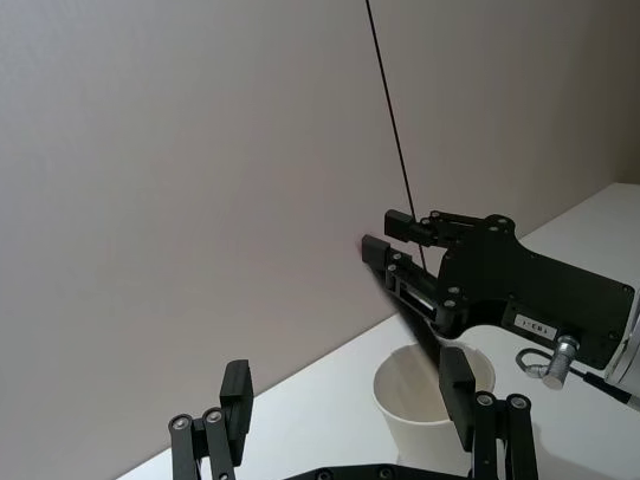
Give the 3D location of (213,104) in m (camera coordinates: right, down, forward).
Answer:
(-0.103, -0.131, 0.446)

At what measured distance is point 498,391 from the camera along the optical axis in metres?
0.454

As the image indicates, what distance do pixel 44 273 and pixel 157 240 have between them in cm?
9.9

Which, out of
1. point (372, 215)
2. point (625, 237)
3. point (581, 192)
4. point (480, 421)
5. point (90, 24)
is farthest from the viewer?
point (581, 192)

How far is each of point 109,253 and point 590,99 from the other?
709mm

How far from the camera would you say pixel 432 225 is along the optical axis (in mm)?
304

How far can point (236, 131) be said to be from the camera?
463mm

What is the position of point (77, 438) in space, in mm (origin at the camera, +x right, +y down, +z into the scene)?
(-232, 190, 456)

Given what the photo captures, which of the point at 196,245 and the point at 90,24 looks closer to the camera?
the point at 90,24

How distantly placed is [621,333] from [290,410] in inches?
14.24

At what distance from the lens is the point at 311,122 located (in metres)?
0.500

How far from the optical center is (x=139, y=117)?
41.7 cm

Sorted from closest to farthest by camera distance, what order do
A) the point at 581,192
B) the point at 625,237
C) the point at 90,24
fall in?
the point at 90,24
the point at 625,237
the point at 581,192

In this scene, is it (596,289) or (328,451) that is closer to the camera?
(596,289)

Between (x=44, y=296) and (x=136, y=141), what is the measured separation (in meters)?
0.158

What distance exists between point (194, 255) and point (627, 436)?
0.411 meters

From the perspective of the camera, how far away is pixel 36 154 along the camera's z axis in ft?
1.260

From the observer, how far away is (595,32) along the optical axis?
2.197ft

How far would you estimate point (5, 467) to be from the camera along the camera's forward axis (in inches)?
16.81

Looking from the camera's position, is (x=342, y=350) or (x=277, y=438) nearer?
(x=277, y=438)

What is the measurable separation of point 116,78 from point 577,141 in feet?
2.165

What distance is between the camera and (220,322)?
1.654ft

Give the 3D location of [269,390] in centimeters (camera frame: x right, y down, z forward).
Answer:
(-5.8, 17.2, 54.4)
